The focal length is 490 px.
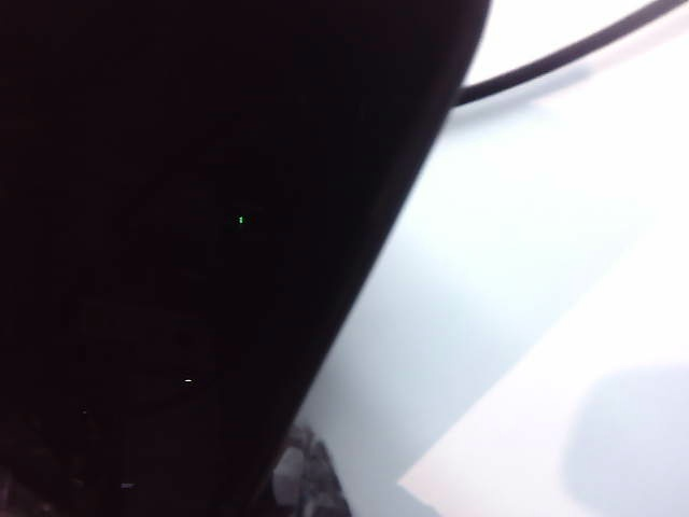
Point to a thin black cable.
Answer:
(560, 54)

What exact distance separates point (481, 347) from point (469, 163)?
0.039 metres

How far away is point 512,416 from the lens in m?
0.097

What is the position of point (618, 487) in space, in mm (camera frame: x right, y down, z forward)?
(49, 42, 90)

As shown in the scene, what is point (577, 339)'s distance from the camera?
3.72 inches

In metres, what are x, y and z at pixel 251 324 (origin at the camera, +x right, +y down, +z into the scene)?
(-0.022, 0.015, 0.107)

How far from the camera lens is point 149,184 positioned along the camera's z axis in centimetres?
11.6

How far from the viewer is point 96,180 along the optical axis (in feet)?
0.392

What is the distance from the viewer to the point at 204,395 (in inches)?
4.26

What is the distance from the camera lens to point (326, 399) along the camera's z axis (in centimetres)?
11.0

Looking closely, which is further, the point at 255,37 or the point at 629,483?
the point at 255,37

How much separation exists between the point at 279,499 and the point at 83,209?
0.277ft

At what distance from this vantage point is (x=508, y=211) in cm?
10.1

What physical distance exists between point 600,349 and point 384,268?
45mm

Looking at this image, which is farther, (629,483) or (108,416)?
(108,416)

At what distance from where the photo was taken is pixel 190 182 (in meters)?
0.114
